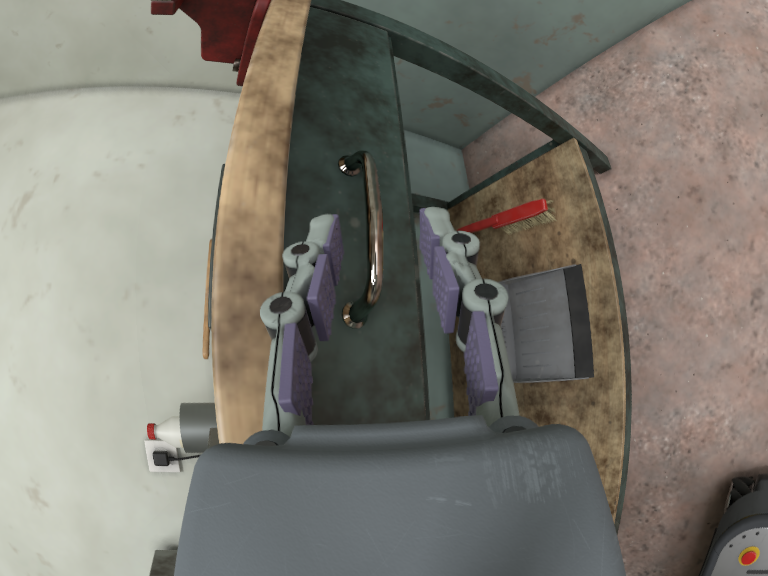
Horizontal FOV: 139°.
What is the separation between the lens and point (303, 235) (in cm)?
22.8

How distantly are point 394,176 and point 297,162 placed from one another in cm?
9.2

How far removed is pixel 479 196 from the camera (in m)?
0.860

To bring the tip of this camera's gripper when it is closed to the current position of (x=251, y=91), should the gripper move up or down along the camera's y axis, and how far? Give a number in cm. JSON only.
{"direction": "up", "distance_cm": 11.3}

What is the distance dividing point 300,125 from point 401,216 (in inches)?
4.79

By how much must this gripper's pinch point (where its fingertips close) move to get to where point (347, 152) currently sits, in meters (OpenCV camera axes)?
(-0.031, -0.103, 0.122)

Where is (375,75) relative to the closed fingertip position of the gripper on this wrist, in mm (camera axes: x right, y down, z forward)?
(-8, -223, 162)

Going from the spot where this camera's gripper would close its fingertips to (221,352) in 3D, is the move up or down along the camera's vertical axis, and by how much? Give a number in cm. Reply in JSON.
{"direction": "down", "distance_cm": 4.7}

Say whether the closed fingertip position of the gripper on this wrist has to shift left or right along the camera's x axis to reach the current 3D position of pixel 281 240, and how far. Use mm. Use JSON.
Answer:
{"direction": "left", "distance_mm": 54}

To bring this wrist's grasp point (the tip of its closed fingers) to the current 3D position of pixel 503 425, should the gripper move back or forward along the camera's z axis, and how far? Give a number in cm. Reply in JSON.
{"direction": "back", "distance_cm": 7.7}

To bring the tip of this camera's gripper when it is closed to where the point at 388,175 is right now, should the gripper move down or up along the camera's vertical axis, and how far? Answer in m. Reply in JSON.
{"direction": "up", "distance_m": 0.087}

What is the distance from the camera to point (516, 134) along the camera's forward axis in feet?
3.294

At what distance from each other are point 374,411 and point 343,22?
0.438 meters

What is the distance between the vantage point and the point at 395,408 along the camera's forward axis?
9.29 inches

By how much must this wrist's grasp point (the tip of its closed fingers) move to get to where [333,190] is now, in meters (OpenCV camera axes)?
(-0.040, -0.063, 0.108)

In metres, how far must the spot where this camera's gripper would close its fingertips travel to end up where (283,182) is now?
0.078

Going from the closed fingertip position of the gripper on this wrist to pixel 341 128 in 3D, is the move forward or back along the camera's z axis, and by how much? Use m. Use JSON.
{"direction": "forward", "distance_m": 0.124}

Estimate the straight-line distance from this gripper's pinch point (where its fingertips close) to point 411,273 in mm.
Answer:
131

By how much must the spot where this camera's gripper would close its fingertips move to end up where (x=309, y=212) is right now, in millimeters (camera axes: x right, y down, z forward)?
(-56, -41, 94)

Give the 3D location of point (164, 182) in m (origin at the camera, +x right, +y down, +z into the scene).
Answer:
(-0.594, -0.286, 0.681)
